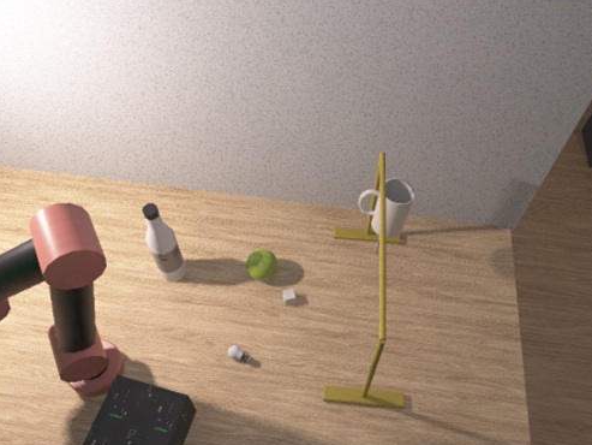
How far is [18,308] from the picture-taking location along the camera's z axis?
1134 millimetres

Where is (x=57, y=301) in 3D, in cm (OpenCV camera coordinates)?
(-37.4, 12.3, 80.0)

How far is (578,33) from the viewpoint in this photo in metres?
0.85

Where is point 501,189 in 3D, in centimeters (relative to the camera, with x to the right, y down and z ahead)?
(46.1, -7.4, 116.5)

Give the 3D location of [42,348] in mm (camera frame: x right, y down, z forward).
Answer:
(-537, 266, 1077)

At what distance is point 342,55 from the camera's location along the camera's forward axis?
37.59 inches

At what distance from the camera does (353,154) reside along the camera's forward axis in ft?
3.77

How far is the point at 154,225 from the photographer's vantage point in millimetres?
1025

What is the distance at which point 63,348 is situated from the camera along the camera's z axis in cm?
90.0

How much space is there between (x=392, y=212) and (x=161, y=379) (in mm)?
573

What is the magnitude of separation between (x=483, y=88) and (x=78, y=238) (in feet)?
2.44

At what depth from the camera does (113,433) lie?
88.1 centimetres

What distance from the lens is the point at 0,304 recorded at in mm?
815

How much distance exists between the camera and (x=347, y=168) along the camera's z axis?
1189 mm
